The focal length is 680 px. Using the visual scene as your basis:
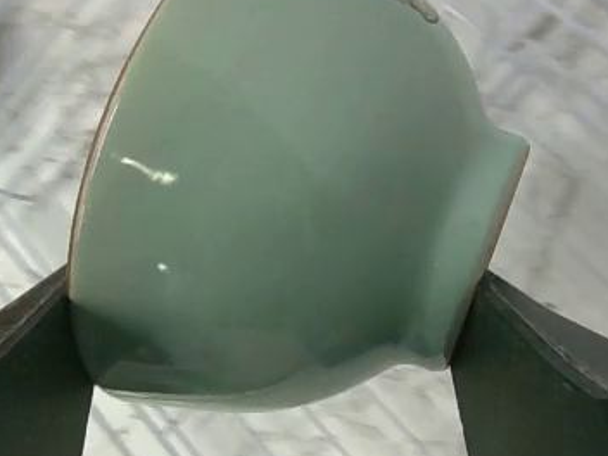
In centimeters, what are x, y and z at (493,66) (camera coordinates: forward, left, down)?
(36.3, -10.2, -8.8)

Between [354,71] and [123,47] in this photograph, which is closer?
[354,71]

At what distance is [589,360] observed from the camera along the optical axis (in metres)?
0.09

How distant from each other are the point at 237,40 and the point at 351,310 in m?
0.05

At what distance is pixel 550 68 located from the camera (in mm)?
356

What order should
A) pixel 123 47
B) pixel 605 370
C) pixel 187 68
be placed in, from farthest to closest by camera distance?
pixel 123 47
pixel 187 68
pixel 605 370

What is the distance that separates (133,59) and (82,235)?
3.0cm

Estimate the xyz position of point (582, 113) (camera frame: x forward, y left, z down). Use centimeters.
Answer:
(35.2, -14.5, -6.0)

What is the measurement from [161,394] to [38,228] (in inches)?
13.07

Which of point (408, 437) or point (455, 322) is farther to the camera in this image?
point (408, 437)

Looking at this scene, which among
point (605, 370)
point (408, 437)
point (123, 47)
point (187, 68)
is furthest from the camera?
point (123, 47)

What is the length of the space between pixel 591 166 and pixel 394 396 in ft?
0.52

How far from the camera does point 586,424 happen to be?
8.0 cm

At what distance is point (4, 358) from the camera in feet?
0.31

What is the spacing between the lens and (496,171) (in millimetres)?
127

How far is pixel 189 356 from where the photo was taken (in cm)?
11.7

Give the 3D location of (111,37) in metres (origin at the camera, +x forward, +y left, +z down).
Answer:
(0.419, 0.123, -0.122)

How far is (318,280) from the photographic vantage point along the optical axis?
116mm

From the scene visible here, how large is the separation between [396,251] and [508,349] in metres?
0.03

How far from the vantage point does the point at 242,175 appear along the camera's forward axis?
4.29 inches

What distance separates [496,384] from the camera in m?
0.11

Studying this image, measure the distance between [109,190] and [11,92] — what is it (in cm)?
37.3

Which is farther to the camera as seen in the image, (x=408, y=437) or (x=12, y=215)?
(x=12, y=215)
